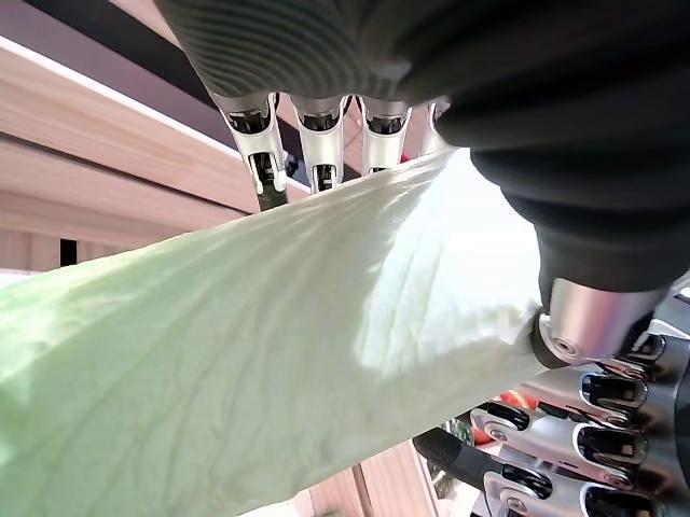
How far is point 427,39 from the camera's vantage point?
0.164ft

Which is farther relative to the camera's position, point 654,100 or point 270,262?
point 270,262

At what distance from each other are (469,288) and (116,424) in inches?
4.26

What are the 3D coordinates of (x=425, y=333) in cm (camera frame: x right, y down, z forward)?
(2.3, 1.7, 10.6)

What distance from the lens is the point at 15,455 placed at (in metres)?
0.08

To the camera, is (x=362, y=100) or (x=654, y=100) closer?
(x=654, y=100)

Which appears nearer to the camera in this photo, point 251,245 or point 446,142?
point 446,142

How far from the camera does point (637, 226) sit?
5.4cm

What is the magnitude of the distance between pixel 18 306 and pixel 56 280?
0.01m

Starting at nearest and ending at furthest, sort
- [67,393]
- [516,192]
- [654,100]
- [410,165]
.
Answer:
1. [654,100]
2. [516,192]
3. [67,393]
4. [410,165]

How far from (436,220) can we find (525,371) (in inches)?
2.34

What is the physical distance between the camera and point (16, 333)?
90 millimetres

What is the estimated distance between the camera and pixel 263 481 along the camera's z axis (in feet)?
0.32

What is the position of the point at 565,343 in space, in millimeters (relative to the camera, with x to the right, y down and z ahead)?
(54, 17, 86)

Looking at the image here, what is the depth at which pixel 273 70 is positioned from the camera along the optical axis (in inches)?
2.89

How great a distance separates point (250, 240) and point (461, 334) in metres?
0.07

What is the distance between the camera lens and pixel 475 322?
107mm

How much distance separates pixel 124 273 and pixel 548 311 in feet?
0.39

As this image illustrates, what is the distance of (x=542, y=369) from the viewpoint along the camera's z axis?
0.12 meters

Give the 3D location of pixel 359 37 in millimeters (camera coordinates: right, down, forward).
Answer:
(1, -40, 56)

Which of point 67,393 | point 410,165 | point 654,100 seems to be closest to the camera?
point 654,100

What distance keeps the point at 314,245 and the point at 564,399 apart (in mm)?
108

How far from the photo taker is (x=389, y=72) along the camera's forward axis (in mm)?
63
